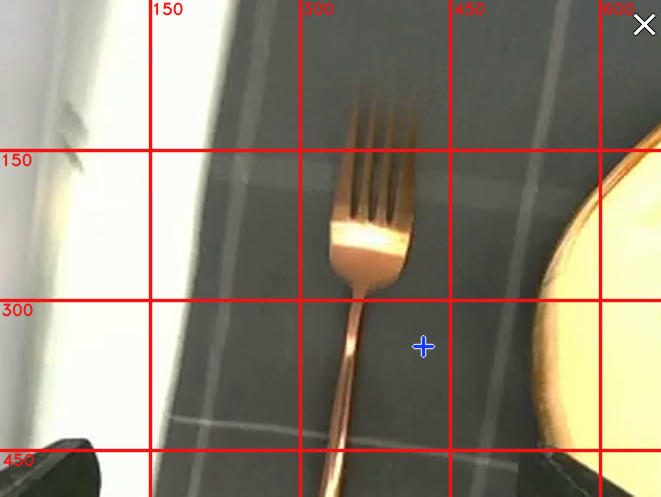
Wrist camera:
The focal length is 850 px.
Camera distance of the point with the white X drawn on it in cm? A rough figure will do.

30 centimetres.

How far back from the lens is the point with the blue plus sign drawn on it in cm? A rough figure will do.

30 centimetres.

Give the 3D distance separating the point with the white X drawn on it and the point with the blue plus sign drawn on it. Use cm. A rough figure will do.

13 centimetres.

